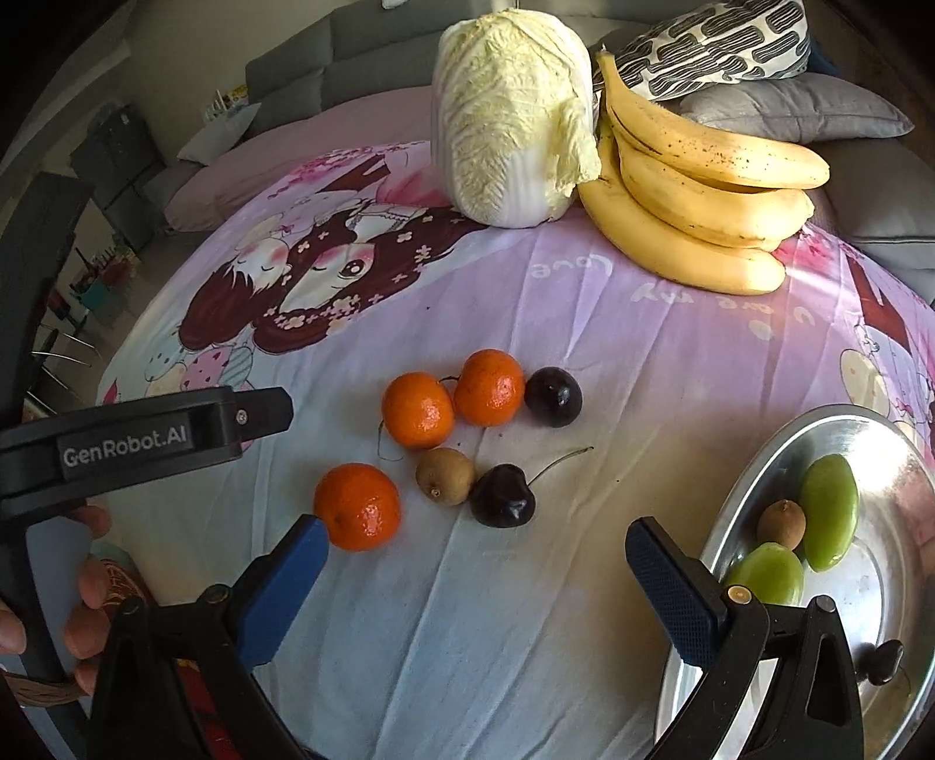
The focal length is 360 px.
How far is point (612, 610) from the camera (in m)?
0.125
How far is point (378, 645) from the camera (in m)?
0.133
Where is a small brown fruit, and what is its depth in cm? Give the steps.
Location: (446, 473)
Edge pixels: (417, 464), (470, 487)
Span in pixels = sqrt((470 - 417)^2 + (487 - 464)^2) = 58 px
Physical span: about 2.6 cm
Distance = focal length * physical span / span in pixels = 360 * 2.6 / 58 = 16.1 cm
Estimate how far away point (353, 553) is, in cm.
15.7
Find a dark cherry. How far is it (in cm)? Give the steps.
Location: (553, 399)
Edge pixels: (532, 375), (575, 418)
Span in pixels = sqrt((575 - 532)^2 + (418 - 375)^2) = 61 px
Physical span: about 2.8 cm
Distance = focal length * physical span / span in pixels = 360 * 2.8 / 61 = 16.5 cm
